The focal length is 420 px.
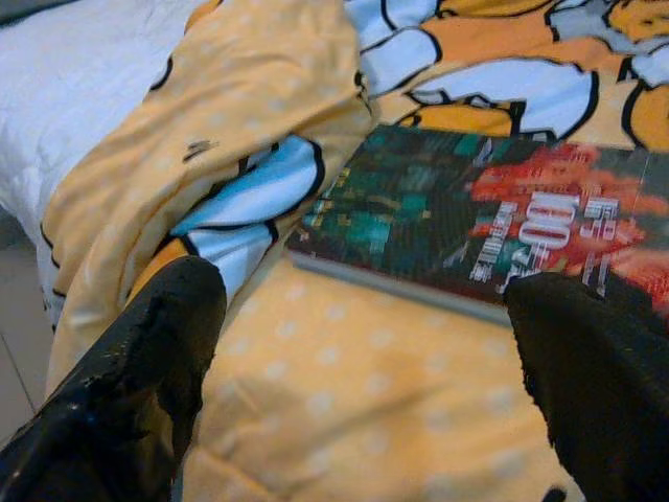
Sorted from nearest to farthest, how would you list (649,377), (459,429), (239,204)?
(649,377)
(459,429)
(239,204)

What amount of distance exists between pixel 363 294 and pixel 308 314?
0.105 ft

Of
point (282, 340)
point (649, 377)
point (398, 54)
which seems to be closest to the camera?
point (649, 377)

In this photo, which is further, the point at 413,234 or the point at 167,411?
the point at 413,234

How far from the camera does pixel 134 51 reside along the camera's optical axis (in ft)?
2.23

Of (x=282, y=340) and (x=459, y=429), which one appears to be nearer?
(x=459, y=429)

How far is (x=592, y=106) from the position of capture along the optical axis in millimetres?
299

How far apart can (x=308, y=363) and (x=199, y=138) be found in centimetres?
17.0

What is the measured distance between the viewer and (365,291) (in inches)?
9.28

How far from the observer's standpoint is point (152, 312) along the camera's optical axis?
7.3 cm

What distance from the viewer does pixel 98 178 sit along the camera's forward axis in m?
0.36

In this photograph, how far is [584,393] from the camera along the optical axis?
0.07 metres

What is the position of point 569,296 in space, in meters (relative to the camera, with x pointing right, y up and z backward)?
(0.045, -0.009, -0.081)

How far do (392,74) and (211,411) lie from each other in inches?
12.85

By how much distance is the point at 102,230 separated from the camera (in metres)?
0.26

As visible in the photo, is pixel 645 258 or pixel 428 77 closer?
pixel 645 258

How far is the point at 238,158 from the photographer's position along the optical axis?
10.65 inches

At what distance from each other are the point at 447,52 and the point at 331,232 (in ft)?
0.86

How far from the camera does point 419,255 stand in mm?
231

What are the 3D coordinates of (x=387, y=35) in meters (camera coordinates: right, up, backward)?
(0.056, 0.227, -0.447)

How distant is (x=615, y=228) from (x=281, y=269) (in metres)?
0.18

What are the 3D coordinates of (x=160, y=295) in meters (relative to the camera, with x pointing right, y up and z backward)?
(-0.032, -0.009, -0.079)

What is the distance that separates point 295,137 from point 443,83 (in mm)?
161
